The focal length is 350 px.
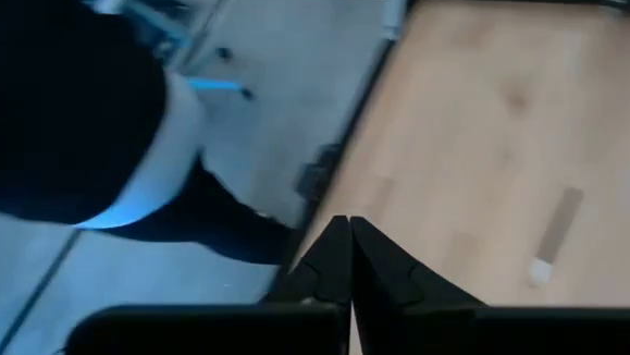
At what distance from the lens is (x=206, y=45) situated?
2.248 meters

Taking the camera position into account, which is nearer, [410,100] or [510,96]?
[510,96]

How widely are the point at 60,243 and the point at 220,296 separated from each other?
114.9cm

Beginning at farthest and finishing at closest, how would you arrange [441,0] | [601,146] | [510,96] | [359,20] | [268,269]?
[359,20]
[268,269]
[441,0]
[510,96]
[601,146]

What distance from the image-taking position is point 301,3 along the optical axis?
82.55 inches

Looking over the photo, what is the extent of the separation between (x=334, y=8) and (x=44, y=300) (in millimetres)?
2236

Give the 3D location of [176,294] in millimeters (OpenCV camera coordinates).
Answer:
(-624, 528, 1602)

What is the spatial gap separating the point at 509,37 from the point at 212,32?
210.5 centimetres

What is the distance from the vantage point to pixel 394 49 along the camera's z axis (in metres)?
0.637

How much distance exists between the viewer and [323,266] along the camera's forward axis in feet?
0.237

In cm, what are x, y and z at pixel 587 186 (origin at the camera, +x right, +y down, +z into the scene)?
(34.4, 1.2, 44.0)

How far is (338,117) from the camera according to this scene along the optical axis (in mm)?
1663

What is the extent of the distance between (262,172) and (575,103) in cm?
135.4

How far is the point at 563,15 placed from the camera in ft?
1.786

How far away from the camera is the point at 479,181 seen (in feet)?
1.608

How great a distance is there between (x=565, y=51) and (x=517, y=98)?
0.103 meters

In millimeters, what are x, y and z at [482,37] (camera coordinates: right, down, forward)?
(280, -233, 581)

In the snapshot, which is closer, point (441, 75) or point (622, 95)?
point (622, 95)

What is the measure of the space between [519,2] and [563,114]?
0.229 metres

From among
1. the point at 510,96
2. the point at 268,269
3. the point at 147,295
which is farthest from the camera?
the point at 147,295

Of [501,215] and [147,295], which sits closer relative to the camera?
[501,215]

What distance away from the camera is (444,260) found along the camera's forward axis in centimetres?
46.6

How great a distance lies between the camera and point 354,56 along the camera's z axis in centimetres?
178.7
